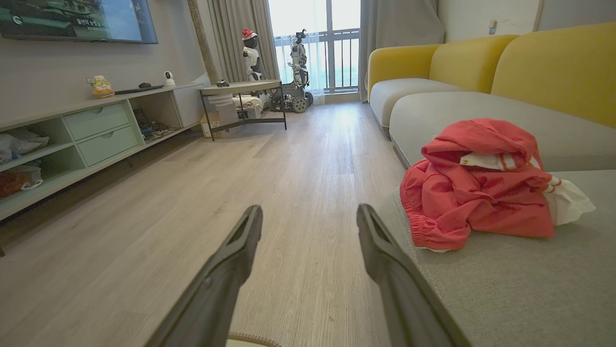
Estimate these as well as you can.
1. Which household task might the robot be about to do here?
Possibly picking up clothes; it isn't certain
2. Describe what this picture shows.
A living room with a wood-look floor, a grey and yellow sofa with a crumpled red garment on it, a low cabinet under a wall-mounted screen, and robots near a bright window, seen from between two dark gripper fingers.
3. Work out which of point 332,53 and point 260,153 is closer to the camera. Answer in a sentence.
Measured from the camera, the closer of point 332,53 and point 260,153 is point 260,153.
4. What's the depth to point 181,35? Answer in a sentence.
Measured from the camera, point 181,35 is 2.71 meters away.
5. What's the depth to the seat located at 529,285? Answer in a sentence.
Along the camera's viewing axis, the seat located at 529,285 is 0.25 meters out.
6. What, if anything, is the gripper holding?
Nothing
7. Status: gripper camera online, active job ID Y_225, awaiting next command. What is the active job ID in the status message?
Y_225
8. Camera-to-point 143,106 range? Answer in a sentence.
The range from the camera to point 143,106 is 2.09 meters.
